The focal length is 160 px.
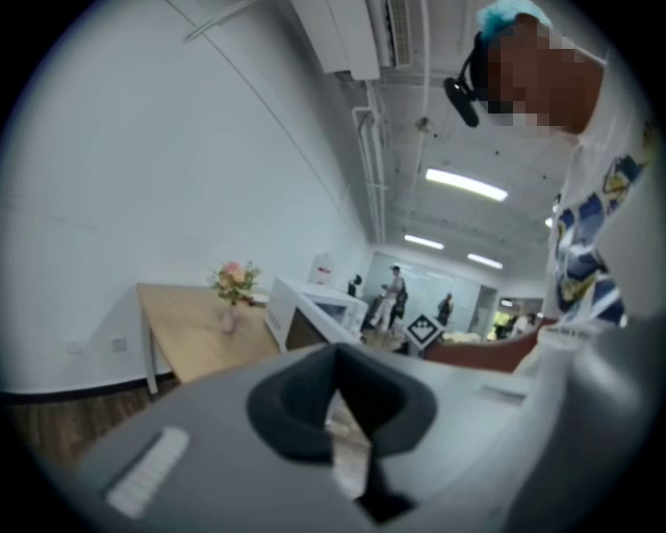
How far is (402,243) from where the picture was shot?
5286 mm

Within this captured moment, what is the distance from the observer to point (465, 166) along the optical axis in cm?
199.7

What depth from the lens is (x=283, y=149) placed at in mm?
1111

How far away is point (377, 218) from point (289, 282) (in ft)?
11.395

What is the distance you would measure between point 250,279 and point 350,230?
2.983m

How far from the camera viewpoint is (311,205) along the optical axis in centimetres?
176.7

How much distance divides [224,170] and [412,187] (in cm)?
275.5

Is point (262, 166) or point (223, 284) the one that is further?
point (262, 166)

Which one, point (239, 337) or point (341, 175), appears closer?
point (239, 337)

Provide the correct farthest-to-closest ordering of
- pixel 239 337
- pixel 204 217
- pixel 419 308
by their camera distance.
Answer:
pixel 419 308, pixel 204 217, pixel 239 337

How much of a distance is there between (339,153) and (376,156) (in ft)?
1.798

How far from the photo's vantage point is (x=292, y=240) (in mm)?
1633

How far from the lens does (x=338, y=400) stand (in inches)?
10.94

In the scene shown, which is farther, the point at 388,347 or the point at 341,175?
the point at 388,347

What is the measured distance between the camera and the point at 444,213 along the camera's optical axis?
3.711m

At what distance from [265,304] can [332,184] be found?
186.1 cm

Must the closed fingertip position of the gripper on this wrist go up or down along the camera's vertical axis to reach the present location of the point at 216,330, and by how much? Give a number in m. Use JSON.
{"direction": "down", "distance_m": 0.181}

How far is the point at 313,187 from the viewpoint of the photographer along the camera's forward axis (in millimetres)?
1702

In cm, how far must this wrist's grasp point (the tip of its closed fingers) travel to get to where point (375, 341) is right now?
321.8

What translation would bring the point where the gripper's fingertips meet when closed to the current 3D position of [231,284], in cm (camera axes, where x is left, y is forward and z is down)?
(31.6, 30.9, -0.2)

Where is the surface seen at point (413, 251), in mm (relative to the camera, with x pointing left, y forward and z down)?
(-2737, 5093, -559)

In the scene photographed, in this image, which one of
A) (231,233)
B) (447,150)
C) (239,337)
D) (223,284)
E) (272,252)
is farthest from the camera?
(447,150)

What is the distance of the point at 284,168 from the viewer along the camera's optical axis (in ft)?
3.947

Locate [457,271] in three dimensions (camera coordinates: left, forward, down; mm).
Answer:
(-4111, 4487, 124)

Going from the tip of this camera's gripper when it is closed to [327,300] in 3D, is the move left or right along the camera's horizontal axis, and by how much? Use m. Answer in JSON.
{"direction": "left", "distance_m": 0.039}

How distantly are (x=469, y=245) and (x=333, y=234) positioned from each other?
5.113m

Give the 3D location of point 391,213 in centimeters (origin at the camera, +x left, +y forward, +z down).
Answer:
(-182.9, 472.1, -172.0)
